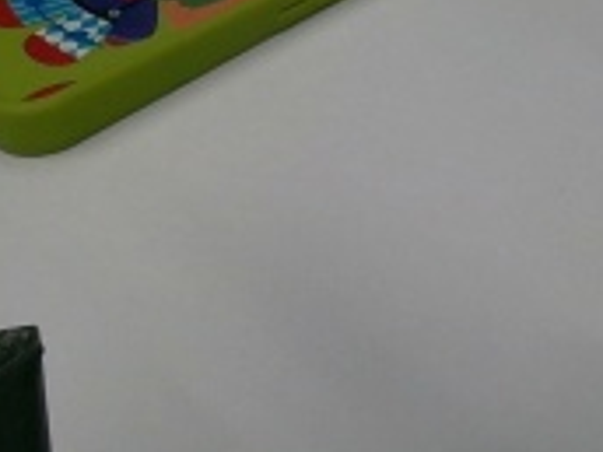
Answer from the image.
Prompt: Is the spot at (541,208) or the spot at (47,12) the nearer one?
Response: spot at (541,208)

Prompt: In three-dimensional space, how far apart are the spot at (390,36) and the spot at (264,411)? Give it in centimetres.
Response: 12.7

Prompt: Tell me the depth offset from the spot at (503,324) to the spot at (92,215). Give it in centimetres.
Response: 2.7

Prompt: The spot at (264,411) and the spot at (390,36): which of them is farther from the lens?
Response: spot at (390,36)

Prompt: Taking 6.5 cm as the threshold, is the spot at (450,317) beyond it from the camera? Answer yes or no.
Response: Yes

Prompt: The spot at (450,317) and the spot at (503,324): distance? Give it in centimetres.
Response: 1.1

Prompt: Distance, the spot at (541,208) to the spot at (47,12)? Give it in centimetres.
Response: 14.6

